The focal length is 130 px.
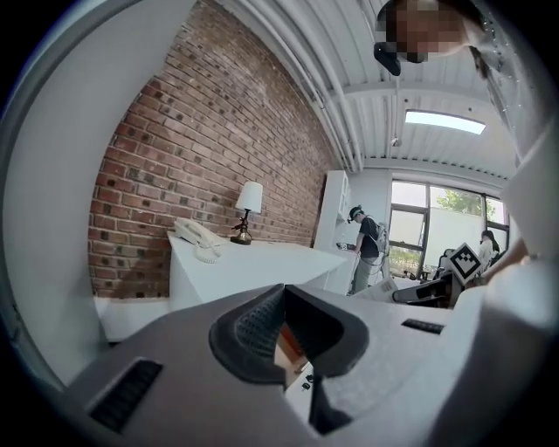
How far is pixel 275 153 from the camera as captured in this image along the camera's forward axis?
1.04m

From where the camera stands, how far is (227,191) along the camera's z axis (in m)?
0.78

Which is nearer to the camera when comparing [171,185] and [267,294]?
[267,294]

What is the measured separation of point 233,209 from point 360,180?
293.0cm

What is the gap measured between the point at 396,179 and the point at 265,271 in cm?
362.0

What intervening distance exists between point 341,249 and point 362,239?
0.30 meters

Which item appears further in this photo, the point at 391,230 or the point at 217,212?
the point at 391,230

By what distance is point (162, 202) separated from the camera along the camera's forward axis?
0.50 m

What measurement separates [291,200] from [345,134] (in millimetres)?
1483

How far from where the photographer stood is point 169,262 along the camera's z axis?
551 mm

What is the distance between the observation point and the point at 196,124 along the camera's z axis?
21.00 inches

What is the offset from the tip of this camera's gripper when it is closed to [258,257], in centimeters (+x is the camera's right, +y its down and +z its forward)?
(-10.8, 10.4, 47.1)

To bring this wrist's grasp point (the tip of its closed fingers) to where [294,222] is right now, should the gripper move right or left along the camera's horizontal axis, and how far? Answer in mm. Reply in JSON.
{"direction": "right", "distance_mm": 144}

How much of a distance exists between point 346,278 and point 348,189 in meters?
1.43

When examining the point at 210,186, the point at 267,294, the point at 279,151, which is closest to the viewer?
the point at 267,294

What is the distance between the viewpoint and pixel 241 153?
79.7 cm

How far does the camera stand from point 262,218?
3.467 ft

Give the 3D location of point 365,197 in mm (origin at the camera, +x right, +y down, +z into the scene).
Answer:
(1842, -542, 2570)

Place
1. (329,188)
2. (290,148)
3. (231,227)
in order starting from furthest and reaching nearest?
(329,188)
(290,148)
(231,227)

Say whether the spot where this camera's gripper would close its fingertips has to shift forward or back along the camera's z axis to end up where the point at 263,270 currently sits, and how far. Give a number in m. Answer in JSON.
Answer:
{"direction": "forward", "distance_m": 0.321}

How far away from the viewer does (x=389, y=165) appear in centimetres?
226.2

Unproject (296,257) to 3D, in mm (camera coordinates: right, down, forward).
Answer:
(89, 205, 740)

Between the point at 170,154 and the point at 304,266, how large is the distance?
0.84m

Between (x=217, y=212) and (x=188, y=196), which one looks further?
(x=217, y=212)

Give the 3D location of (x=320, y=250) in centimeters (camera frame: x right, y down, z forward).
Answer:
(55.5, 38.6, 177.2)

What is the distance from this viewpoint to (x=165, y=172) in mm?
486

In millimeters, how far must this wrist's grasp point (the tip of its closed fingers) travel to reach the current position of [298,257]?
694
